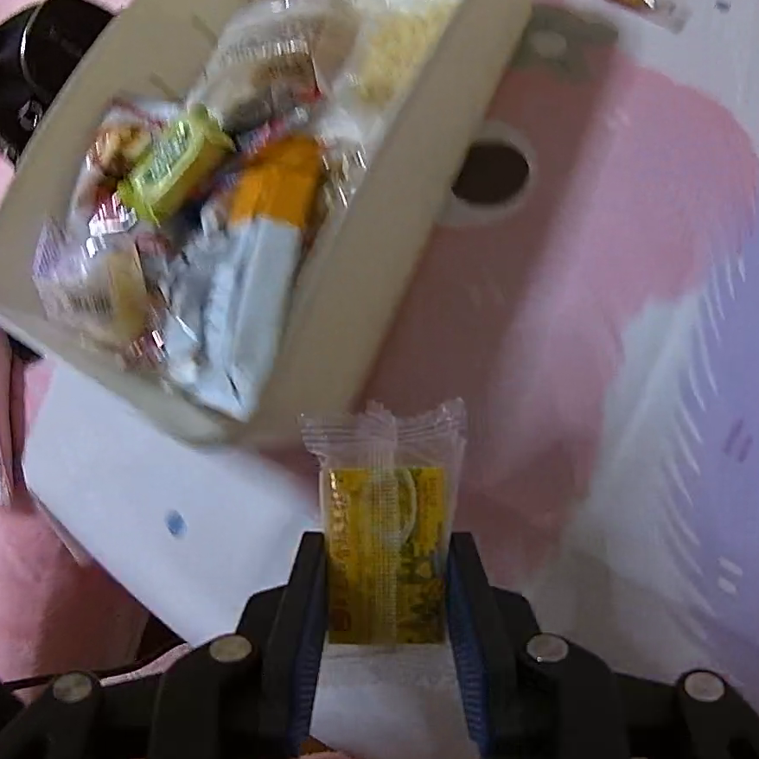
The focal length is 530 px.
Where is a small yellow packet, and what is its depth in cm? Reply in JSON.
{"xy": [384, 558], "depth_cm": 11.6}
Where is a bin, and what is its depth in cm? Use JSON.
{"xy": [409, 179], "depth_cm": 18.9}
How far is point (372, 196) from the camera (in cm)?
16.8
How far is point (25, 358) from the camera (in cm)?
50.3
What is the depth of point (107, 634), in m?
0.519
